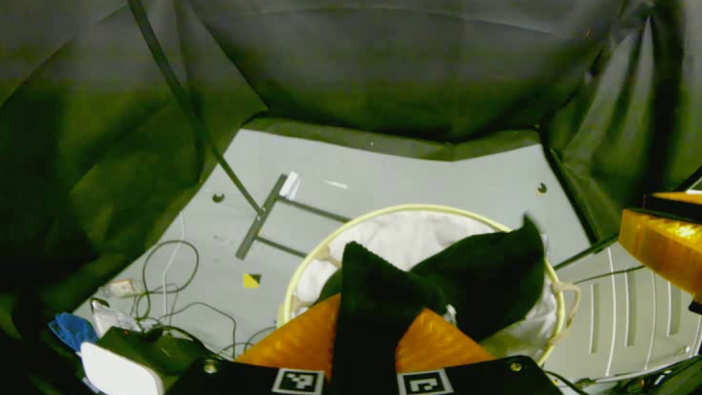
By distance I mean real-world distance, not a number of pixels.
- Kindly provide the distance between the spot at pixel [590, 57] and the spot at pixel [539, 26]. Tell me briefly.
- About 308 mm.
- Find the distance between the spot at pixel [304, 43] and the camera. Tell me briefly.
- Estimated at 861 mm.
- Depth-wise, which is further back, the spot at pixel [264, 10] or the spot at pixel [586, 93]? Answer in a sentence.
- It would be the spot at pixel [586, 93].
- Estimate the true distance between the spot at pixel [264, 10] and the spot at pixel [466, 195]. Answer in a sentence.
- They're about 1013 mm apart.
